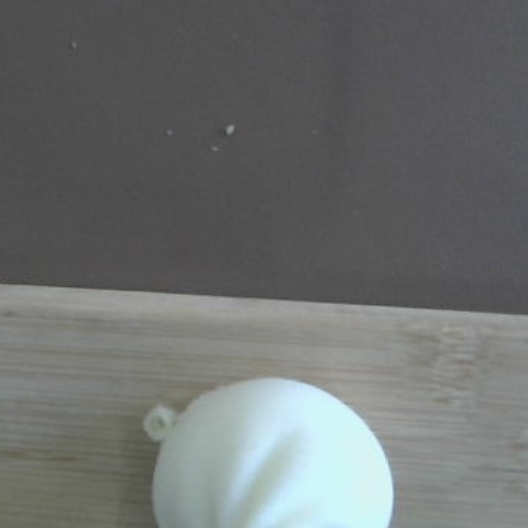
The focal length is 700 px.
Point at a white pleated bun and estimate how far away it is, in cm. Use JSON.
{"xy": [270, 482], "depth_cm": 13.8}
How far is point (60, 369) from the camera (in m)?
0.168
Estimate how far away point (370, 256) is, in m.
0.178
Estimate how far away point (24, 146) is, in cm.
18.1
